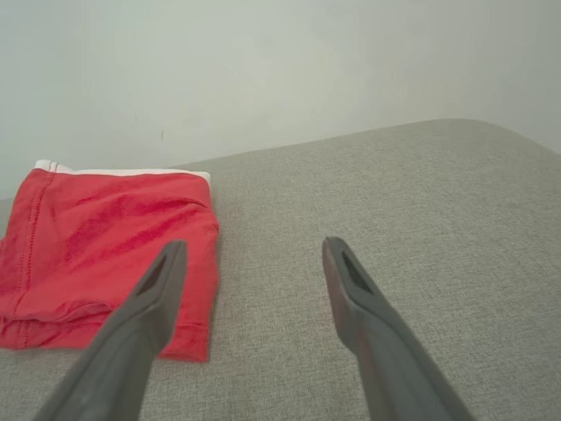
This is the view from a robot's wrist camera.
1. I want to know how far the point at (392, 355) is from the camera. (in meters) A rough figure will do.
Depth: 0.07 m.
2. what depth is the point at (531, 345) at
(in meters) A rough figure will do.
I'd say 0.18 m.
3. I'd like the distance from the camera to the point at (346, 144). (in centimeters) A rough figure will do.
The camera is 45 cm from the point at (346, 144).
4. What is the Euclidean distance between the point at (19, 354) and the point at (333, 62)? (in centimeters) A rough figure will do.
It's about 57 cm.
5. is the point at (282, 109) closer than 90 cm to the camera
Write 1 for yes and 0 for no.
1
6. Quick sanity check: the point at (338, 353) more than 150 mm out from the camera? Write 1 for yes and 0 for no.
1
